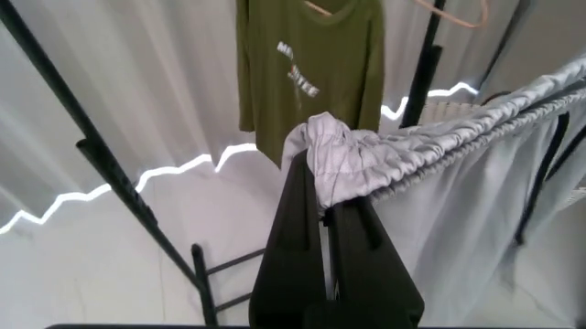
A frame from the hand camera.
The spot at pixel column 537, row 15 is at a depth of 131cm.
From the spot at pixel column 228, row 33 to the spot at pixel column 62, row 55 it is 55cm.
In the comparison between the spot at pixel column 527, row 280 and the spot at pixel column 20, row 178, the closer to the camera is the spot at pixel column 527, row 280.
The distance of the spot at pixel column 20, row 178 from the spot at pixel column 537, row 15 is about 231cm.
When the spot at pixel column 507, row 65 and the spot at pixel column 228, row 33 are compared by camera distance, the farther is the spot at pixel column 507, row 65.
